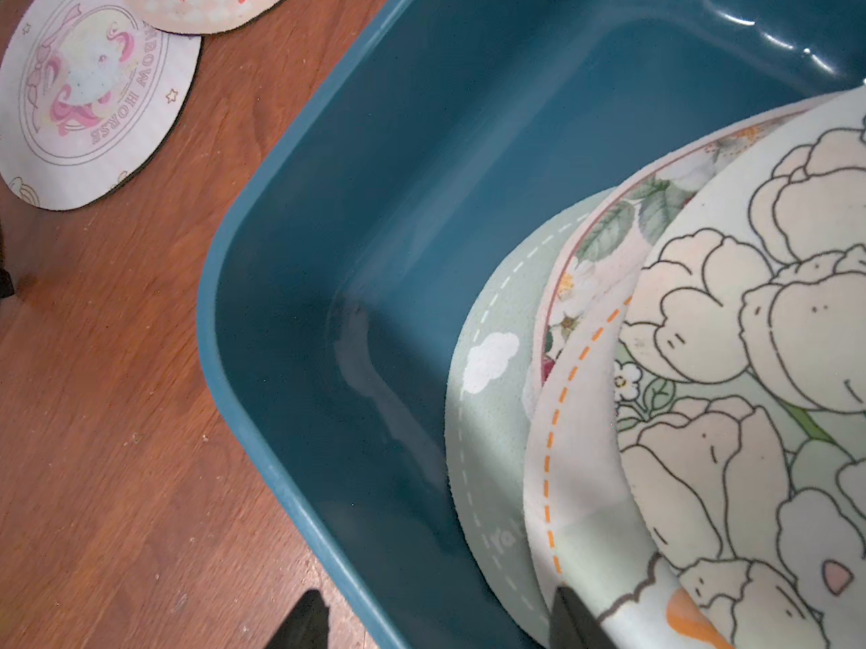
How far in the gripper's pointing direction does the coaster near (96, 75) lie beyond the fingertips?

0.250 metres

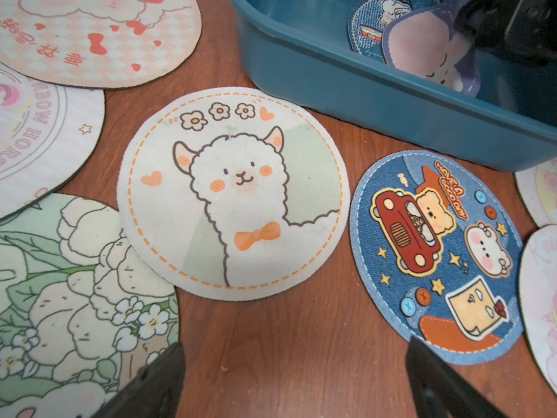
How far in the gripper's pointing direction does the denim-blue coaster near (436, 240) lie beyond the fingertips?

0.115 metres

